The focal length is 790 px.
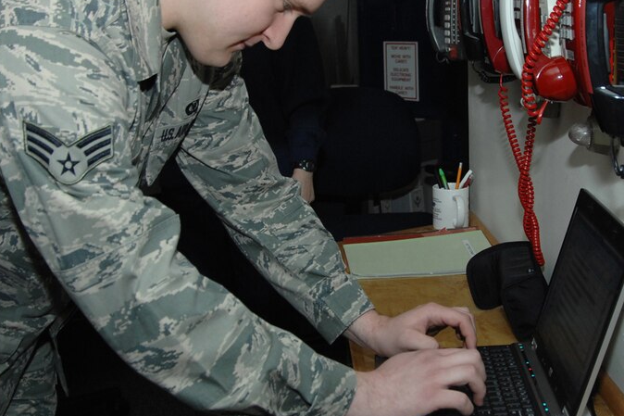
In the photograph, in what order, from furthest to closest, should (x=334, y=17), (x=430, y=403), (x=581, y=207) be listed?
(x=334, y=17) → (x=581, y=207) → (x=430, y=403)

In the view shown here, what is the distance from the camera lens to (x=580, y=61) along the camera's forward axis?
90 centimetres

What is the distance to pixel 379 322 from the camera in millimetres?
1213

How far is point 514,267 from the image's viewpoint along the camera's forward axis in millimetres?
1356

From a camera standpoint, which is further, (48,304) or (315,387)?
(48,304)

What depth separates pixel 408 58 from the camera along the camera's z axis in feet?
10.2

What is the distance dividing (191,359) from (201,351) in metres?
0.01

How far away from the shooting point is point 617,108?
81 cm

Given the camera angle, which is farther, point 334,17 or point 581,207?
point 334,17

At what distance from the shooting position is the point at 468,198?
1.95m

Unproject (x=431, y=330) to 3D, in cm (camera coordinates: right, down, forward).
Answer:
(20, 20, 130)

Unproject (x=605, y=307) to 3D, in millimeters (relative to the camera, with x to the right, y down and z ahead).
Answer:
(354, 120, 946)

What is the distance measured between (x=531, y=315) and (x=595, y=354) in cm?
34

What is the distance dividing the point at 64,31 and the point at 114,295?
0.93 ft

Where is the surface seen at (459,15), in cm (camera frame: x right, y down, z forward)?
(27, -35, 143)

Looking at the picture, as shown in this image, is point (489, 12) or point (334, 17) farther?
point (334, 17)

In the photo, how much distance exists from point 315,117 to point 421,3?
38.4 inches

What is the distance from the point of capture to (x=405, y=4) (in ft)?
10.3

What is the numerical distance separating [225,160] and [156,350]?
0.53m

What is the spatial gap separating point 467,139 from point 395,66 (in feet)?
1.35

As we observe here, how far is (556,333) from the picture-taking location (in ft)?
3.68

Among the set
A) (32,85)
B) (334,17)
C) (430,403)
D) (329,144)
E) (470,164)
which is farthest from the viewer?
(334,17)

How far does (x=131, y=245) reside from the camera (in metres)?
0.81
